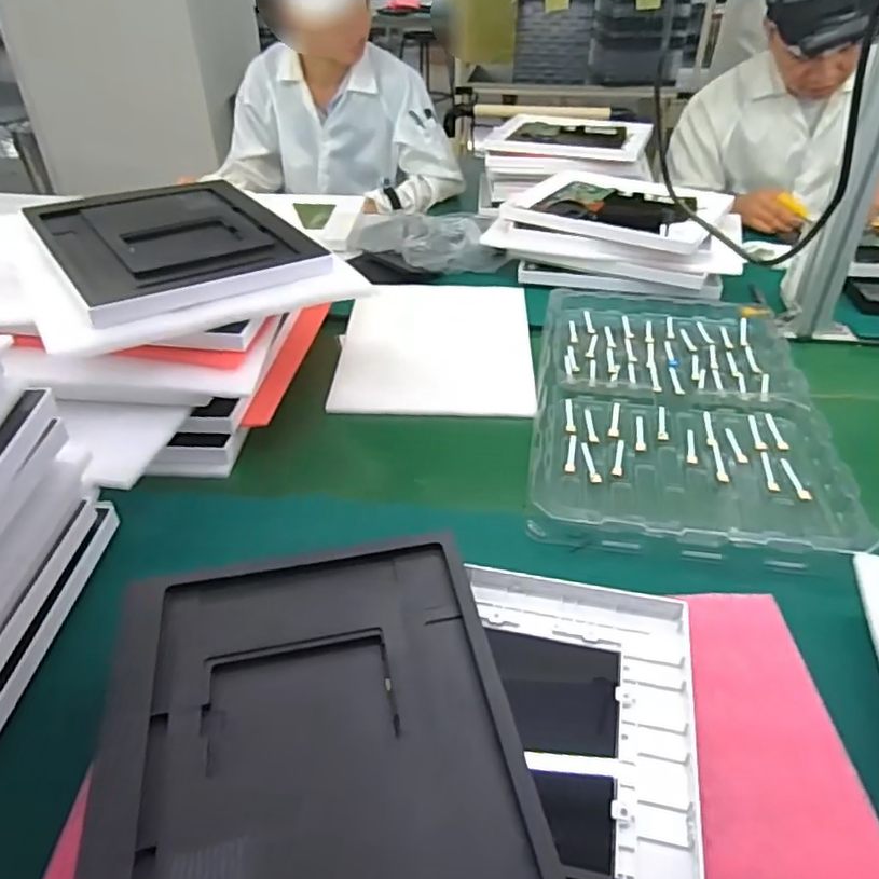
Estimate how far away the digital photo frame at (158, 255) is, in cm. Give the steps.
Endpoints: (24, 210), (328, 265)
Physical size ≈ 35.0 cm
Apparent size = sqrt((328 - 24)^2 + (265 - 210)^2) = 309 px
Focal length ≈ 670 px
Distance from the camera = focal length * physical size / apparent size = 670 * 35.0 / 309 = 75.9 cm
